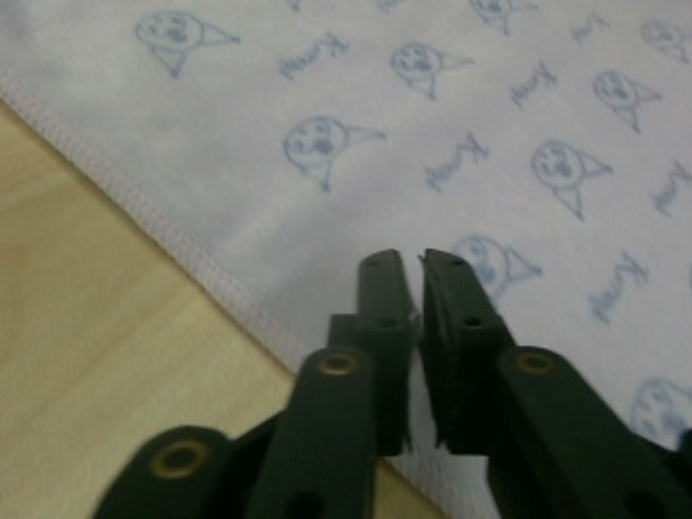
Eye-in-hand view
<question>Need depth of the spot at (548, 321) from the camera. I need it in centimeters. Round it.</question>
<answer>about 12 centimeters</answer>
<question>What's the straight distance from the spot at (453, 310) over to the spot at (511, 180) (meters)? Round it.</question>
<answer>about 0.09 meters</answer>
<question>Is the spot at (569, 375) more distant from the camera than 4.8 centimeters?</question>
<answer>yes</answer>
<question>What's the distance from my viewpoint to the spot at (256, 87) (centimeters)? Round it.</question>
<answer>about 15 centimeters</answer>
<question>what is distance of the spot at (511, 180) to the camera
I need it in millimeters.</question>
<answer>about 157 millimeters</answer>
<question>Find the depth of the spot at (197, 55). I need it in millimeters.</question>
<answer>about 149 millimeters</answer>
